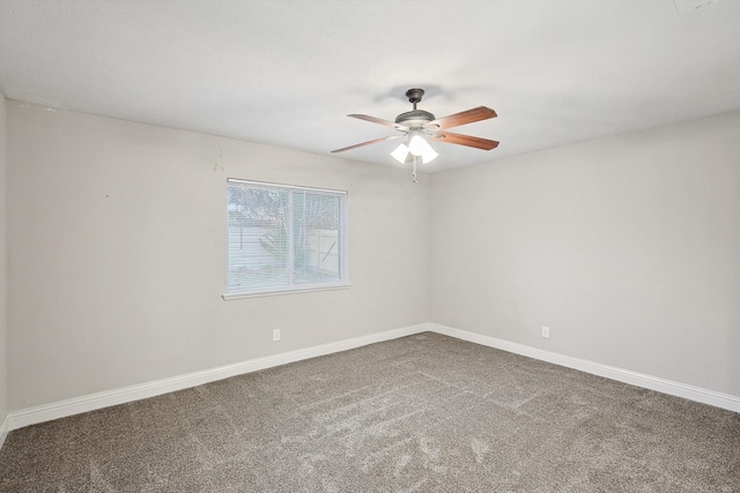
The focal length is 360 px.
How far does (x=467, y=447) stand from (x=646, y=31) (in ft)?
8.30

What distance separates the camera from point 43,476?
6.75ft

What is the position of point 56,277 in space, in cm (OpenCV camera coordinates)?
(-239, 24, 274)

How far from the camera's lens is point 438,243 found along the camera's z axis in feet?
17.1

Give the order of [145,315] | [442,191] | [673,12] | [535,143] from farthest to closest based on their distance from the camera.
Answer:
[442,191] → [535,143] → [145,315] → [673,12]

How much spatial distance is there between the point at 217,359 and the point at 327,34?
3.04 metres

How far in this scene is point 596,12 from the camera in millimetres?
1606

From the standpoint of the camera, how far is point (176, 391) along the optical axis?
3.21 m

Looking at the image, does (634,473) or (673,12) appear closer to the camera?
(673,12)

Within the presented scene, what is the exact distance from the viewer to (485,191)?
15.2ft

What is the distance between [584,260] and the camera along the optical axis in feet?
12.2

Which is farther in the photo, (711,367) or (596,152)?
(596,152)

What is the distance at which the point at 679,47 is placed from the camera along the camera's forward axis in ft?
6.21

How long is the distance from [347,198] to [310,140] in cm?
103

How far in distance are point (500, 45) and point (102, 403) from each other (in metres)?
3.80

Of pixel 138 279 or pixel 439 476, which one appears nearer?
pixel 439 476

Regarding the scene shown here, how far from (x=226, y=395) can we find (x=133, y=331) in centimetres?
95

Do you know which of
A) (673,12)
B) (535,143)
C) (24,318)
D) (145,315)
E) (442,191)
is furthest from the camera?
(442,191)

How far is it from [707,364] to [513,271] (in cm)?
185

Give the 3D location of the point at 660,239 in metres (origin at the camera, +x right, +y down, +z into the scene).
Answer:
(2.58, -0.06, 3.19)

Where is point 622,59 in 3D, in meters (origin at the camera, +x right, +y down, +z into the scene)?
(1.42, -1.05, 2.02)

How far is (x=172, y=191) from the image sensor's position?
3.24 metres

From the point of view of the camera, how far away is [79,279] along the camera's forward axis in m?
2.83
